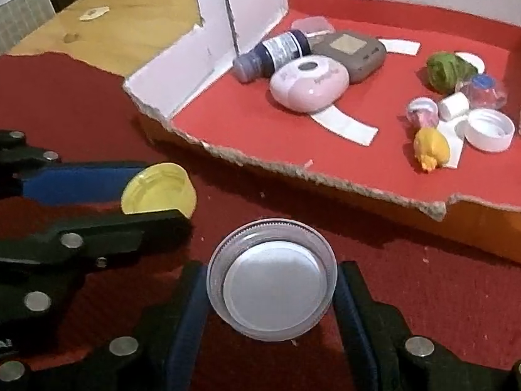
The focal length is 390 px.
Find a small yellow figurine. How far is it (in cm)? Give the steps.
Position in the image: (433, 154)
Endpoints: (421, 129), (440, 166)
Size in the image = sqrt((440 - 421)^2 + (166 - 129)^2) = 42 px
Real size ≈ 2.3 cm
Depth = focal length * real size / size in the image = 390 * 2.3 / 42 = 21.4 cm
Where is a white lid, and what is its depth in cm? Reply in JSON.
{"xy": [272, 275], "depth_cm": 12.4}
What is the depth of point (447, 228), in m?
0.165
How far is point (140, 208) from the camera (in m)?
0.157
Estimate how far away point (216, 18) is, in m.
0.294
